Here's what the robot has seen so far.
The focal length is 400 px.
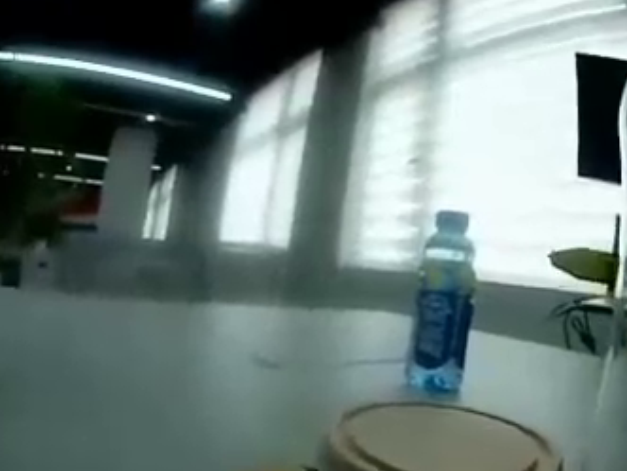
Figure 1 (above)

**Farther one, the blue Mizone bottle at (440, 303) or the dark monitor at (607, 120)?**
the dark monitor

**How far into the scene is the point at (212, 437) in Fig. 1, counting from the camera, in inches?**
roughly 10.0 in

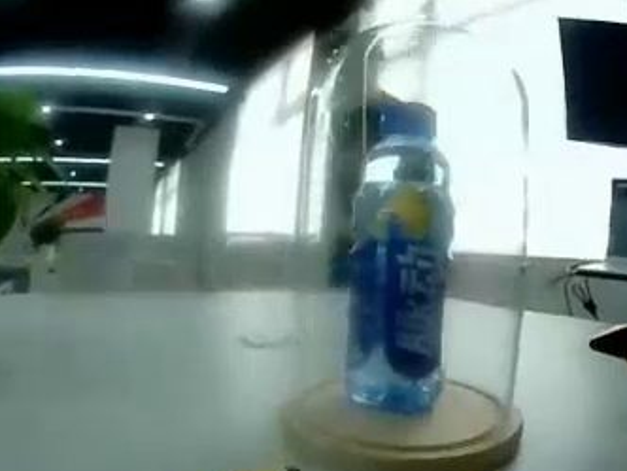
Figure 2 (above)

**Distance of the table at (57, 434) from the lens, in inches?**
roughly 8.3 in

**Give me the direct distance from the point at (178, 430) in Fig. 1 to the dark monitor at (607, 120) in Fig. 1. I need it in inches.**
roughly 44.2 in

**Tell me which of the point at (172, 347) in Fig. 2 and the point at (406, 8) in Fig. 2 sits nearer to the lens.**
the point at (172, 347) in Fig. 2

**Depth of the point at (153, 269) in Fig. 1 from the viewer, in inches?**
roughly 41.5 in

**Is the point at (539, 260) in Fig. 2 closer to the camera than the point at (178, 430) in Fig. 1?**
no

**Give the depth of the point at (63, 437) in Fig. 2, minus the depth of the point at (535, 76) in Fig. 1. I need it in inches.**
-51.0 in

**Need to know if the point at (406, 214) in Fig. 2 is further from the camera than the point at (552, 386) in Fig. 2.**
no

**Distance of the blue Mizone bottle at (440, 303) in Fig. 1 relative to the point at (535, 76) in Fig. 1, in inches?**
roughly 62.3 in

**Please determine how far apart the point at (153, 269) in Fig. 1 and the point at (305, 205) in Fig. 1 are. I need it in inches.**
roughly 74.9 in

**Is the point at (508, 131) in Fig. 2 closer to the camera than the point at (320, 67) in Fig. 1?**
yes

